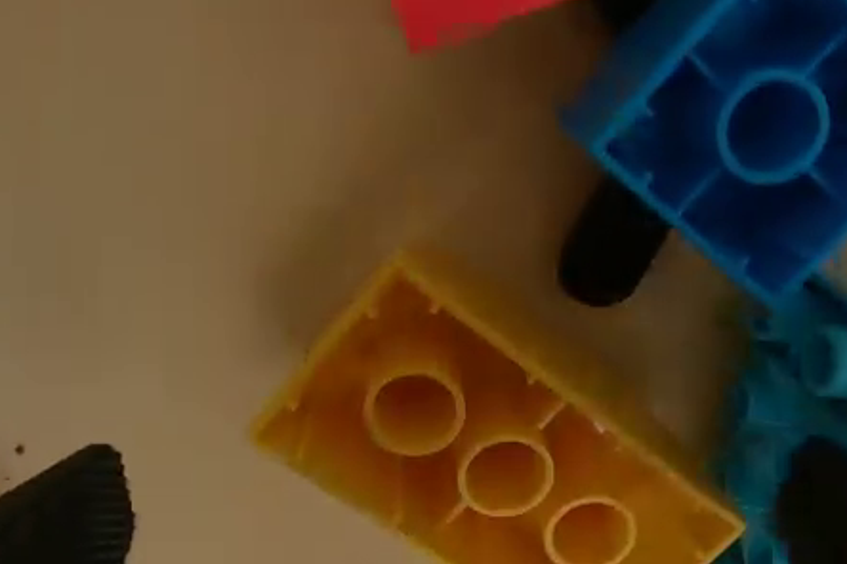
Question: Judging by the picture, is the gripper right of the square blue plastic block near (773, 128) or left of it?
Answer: Left.

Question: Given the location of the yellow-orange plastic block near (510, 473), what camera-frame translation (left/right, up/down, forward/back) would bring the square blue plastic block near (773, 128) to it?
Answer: Left: 32 mm, then down: 50 mm, then forward: 18 mm.

